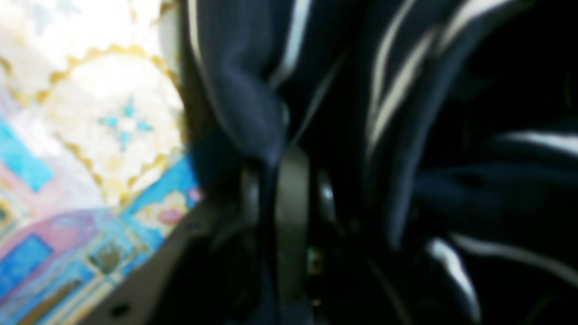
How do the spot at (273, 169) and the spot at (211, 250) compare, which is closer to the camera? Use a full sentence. The nearer to the camera, of the spot at (273, 169) and the spot at (211, 250), is the spot at (211, 250).
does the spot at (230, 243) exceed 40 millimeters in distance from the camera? yes
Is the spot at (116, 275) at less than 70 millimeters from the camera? no
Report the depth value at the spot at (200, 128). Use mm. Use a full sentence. From where the picture was taken, the spot at (200, 128) is about 101 millimeters away.
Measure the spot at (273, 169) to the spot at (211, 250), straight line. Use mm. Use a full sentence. A string stretched from the spot at (273, 169) to the spot at (211, 250) would measure 31 millimeters.
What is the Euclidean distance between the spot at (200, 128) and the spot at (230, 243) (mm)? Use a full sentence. The 3D distance between the spot at (200, 128) and the spot at (230, 243) comes to 34 millimeters.
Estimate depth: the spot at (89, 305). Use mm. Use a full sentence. The image puts the spot at (89, 305) at a depth of 91 millimeters.
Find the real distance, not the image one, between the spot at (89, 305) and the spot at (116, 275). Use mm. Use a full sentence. The actual distance between the spot at (89, 305) and the spot at (116, 275) is close to 10 millimeters.
